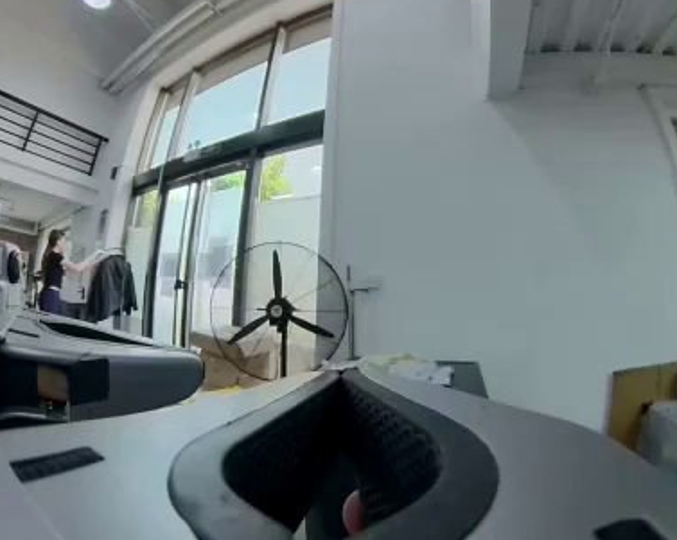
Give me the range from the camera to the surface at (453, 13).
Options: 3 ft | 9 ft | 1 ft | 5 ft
5 ft
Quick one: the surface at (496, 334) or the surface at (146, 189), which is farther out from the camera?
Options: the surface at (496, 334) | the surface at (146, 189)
the surface at (146, 189)
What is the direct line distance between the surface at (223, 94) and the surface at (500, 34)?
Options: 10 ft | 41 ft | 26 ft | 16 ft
10 ft
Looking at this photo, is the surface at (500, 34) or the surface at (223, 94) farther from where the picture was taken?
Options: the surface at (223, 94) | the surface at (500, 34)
the surface at (223, 94)
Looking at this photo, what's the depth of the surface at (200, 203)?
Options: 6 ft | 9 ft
9 ft
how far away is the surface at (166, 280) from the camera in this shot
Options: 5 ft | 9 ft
9 ft
